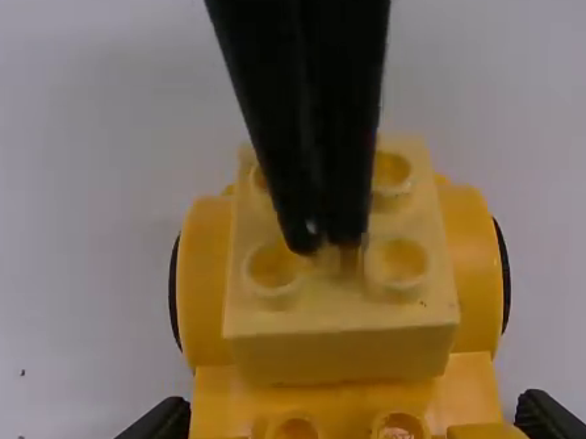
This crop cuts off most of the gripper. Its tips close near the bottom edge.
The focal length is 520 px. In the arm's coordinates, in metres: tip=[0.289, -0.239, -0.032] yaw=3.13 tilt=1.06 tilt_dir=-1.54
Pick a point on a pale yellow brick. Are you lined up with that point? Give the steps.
Pale yellow brick: pixel (340, 326)
Where the gripper would land if lowered straight down: (354, 423)
Offset right in the picture ~ 0.001 m
Offset up in the picture ~ 0.003 m
Picture right, in the arm's axes = (cos(yaw), sin(yaw)) = (cos(3.13), sin(3.13)) = (-1.000, 0.012)
Picture up, in the arm's axes = (-sin(yaw), cos(yaw)) = (-0.012, -1.000)
Move = offset right * picture right + offset up * picture up = 0.001 * (-1.000, 0.012) + 0.003 * (-0.012, -1.000) = (-0.001, -0.003) m
Goal = tip + move = (0.289, -0.239) + (-0.001, -0.003) = (0.288, -0.242) m
Distance to move = sqrt((-0.001)**2 + (-0.003)**2) = 0.003 m
Lined up (within 0.02 m)? 0.003 < 0.02, so yes
